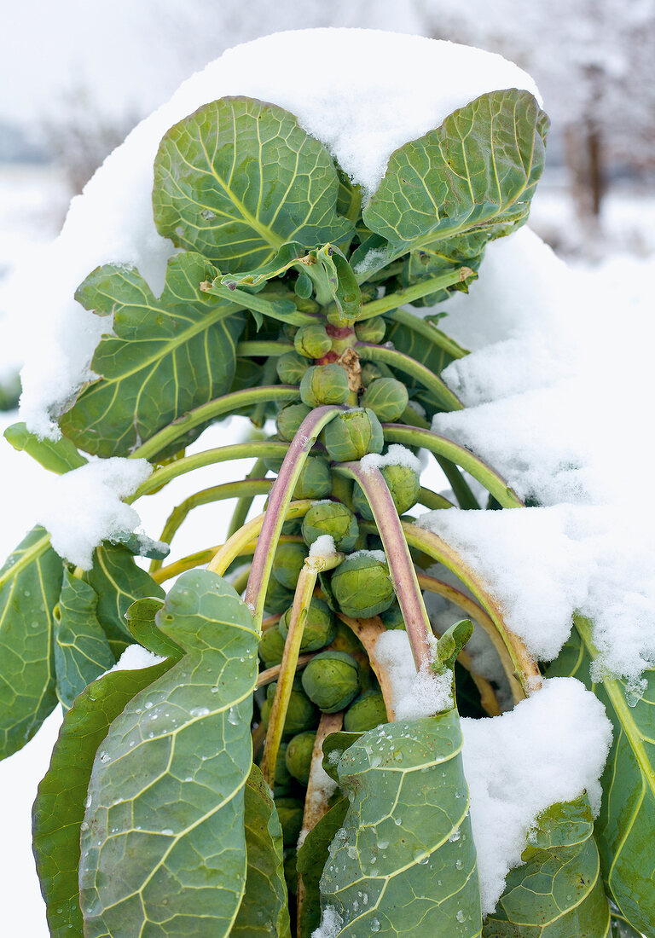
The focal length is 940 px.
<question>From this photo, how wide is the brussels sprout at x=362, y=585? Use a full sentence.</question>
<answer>The physical width of the brussels sprout at x=362, y=585 comes out to 0.030 meters.</answer>
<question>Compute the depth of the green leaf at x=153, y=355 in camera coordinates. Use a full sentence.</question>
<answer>The depth of the green leaf at x=153, y=355 is 0.484 meters.</answer>
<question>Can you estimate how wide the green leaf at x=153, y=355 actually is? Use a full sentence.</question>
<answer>The green leaf at x=153, y=355 is roughly 0.114 meters across.</answer>
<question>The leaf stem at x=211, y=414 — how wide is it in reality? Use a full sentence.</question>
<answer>The real width of the leaf stem at x=211, y=414 is roughly 0.008 meters.</answer>
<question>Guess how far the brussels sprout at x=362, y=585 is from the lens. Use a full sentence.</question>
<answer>The range from the camera to the brussels sprout at x=362, y=585 is 0.436 meters.</answer>
